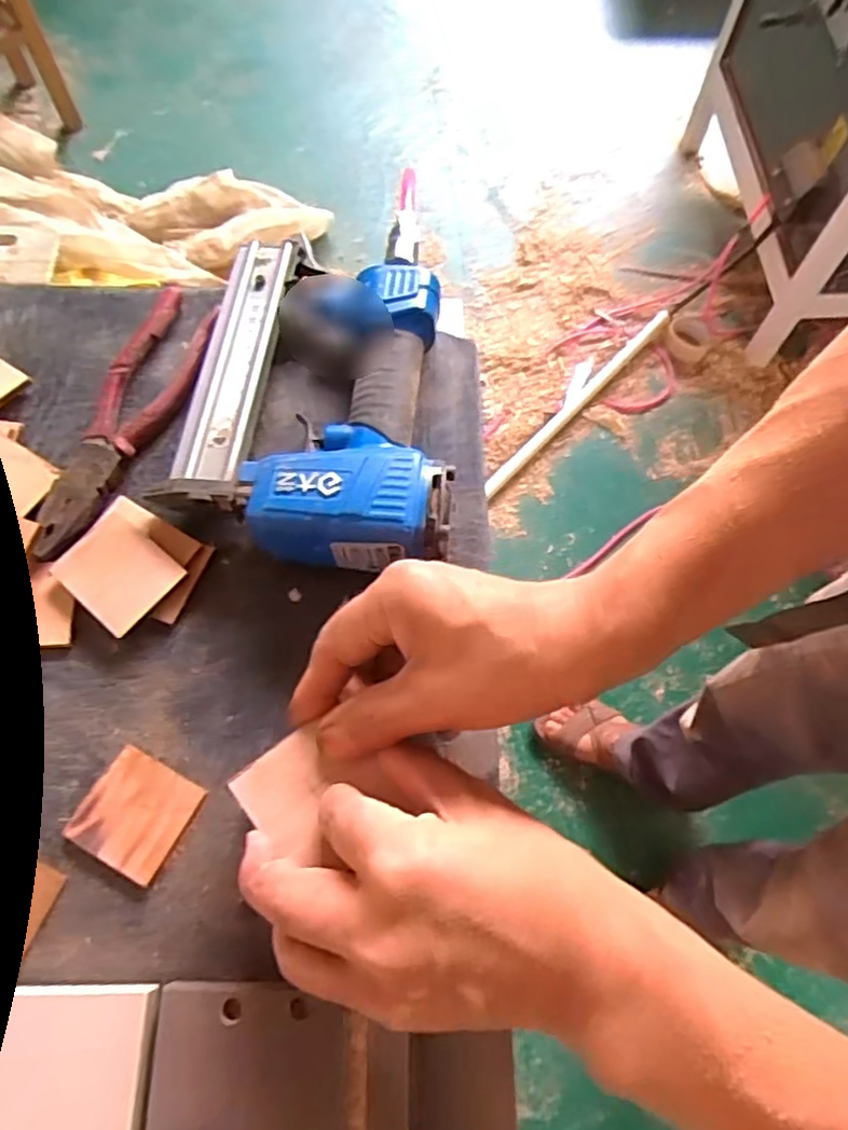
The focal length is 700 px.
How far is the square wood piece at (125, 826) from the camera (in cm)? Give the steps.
Edges: (166, 765), (101, 864)
Physical span across the line of sight ≈ 6.0 cm
Span in pixels = √((166 - 101)² + (864 - 765)²) = 118 px
Depth = focal length · physical span / span in pixels = 700 · 6.0 / 118 = 35.6 cm
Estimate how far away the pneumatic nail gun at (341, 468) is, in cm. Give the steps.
Edges: (287, 244), (287, 562)
Physical span across the line of sight ≈ 19.0 cm
Span in pixels = 562 - 244 = 318 px
Depth = focal length · physical span / span in pixels = 700 · 19.0 / 318 = 41.8 cm
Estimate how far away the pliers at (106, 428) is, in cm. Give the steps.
Edges: (181, 289), (45, 563)
Physical span across the line of sight ≈ 19.0 cm
Span in pixels = √((181 - 45)² + (563 - 289)²) = 306 px
Depth = focal length · physical span / span in pixels = 700 · 19.0 / 306 = 43.5 cm
